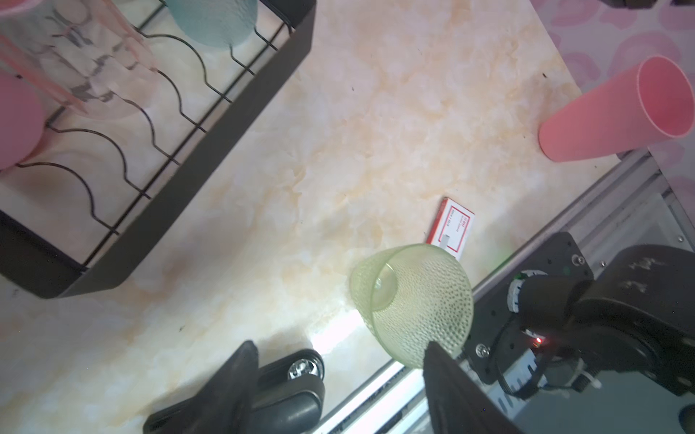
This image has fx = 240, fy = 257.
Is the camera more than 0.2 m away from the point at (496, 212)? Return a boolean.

true

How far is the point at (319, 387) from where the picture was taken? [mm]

Close to 189 mm.

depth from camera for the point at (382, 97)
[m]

It's about 0.288 m away.

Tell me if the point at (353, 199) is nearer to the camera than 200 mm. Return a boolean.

false

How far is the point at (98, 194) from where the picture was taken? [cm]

Around 19.8 cm.

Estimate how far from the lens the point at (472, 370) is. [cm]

The point at (472, 370) sits about 26.6 cm away.

